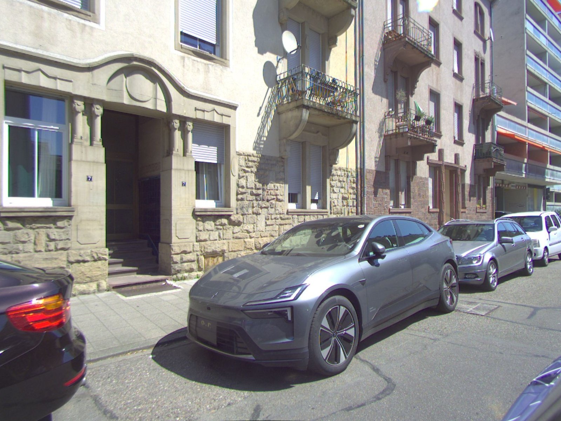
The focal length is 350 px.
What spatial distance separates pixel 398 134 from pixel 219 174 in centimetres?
792

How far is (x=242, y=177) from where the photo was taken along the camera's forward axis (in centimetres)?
900

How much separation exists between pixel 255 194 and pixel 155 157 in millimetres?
2707

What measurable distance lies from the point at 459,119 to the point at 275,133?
14.6 meters

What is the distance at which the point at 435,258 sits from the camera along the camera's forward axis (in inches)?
206

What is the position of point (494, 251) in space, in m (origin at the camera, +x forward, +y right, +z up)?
(7.35, 4.37, -0.81)

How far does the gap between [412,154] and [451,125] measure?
4.69 metres

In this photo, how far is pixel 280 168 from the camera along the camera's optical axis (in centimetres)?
997

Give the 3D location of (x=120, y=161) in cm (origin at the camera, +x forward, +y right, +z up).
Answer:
(879, -413, 122)

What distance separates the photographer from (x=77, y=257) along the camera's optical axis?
6241 mm

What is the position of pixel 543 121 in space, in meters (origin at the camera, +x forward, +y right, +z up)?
(31.62, 23.05, 7.51)

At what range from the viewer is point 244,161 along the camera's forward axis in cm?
904

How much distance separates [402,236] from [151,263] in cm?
563

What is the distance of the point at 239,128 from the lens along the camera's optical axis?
8.96 meters

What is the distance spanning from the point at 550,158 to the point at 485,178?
1388 cm

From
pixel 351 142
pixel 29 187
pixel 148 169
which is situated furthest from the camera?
pixel 351 142

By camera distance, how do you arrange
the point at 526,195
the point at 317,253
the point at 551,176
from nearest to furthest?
the point at 317,253 < the point at 551,176 < the point at 526,195

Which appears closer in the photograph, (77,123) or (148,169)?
(77,123)

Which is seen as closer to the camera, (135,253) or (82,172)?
(82,172)

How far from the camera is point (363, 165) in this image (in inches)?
506

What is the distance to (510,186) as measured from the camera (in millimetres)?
33608

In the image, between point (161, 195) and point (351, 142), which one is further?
point (351, 142)

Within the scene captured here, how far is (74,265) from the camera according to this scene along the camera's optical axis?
6.23 meters
